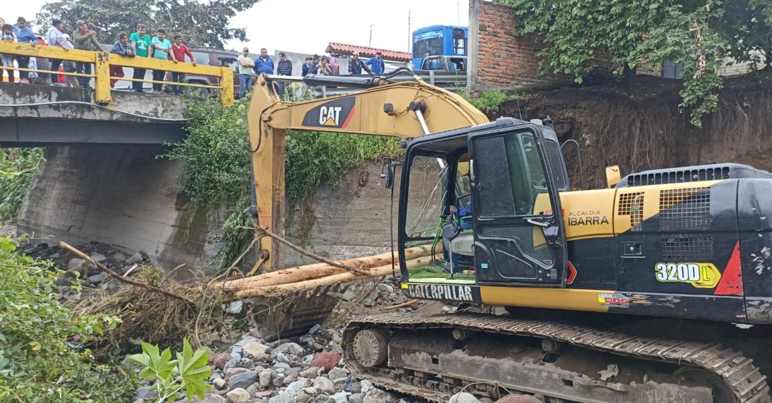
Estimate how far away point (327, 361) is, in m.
7.016
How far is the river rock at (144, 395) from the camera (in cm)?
668.0
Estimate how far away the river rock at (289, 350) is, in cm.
762.5
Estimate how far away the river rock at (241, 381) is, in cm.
671.5
